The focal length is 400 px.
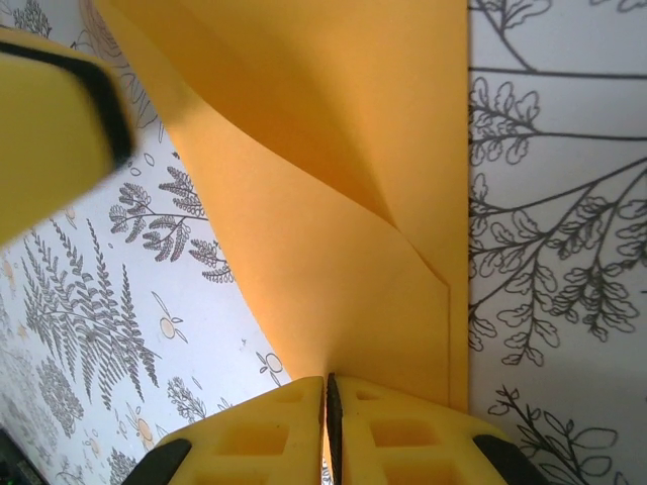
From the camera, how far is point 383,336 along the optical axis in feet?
0.259

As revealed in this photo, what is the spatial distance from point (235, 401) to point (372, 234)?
78 millimetres

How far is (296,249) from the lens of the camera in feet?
0.282

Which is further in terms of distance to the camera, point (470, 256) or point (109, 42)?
point (109, 42)

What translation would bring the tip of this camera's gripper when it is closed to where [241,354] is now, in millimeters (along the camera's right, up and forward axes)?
(-26, 3, 21)

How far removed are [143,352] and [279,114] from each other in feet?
0.387

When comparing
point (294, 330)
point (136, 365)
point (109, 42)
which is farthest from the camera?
point (136, 365)

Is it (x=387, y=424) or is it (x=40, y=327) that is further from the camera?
(x=40, y=327)

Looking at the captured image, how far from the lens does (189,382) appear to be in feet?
0.449

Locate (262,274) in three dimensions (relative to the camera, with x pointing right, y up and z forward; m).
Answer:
(-0.015, -0.008, 0.095)

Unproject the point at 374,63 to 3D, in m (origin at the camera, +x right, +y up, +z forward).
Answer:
(0.008, 0.030, 0.067)

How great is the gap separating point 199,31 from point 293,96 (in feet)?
0.110

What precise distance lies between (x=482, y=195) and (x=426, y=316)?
24mm

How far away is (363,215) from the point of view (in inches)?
2.95

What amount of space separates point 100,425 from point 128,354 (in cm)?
7.8

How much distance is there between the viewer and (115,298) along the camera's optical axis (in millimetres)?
158

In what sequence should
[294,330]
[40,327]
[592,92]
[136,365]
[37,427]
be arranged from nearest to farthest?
[592,92]
[294,330]
[136,365]
[40,327]
[37,427]

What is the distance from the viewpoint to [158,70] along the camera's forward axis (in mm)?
105

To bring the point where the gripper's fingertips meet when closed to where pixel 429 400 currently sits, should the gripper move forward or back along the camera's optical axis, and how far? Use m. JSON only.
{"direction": "back", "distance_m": 0.017}

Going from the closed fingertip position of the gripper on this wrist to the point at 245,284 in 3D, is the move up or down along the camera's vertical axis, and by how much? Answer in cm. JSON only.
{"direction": "up", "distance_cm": 2.5}

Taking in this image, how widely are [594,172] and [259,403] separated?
0.068 metres

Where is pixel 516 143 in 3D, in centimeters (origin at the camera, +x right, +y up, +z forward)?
(2.8, 1.5, 5.9)

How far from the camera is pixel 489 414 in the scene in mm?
72

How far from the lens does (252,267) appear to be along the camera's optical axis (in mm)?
97

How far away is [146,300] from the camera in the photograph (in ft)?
0.466

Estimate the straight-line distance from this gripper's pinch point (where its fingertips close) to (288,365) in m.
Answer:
0.013
